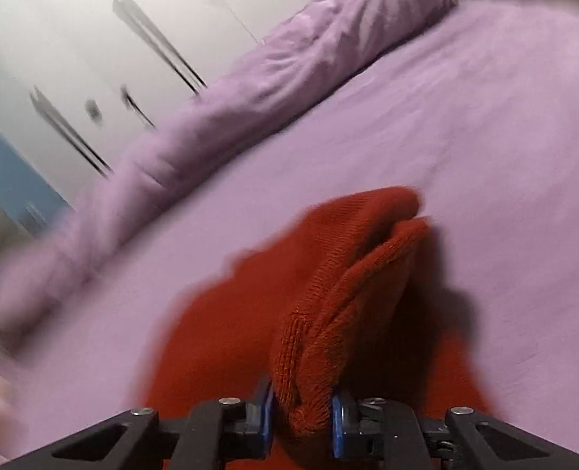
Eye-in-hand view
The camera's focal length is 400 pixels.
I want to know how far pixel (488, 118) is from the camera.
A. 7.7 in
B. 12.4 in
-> B
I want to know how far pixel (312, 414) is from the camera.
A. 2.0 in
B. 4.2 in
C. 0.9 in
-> B
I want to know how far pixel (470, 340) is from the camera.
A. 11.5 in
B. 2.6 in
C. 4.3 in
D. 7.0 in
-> D
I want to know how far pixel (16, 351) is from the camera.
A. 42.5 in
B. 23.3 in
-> A
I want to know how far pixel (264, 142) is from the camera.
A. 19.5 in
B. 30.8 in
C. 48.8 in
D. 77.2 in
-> B
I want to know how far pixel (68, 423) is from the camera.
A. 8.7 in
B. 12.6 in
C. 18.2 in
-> C
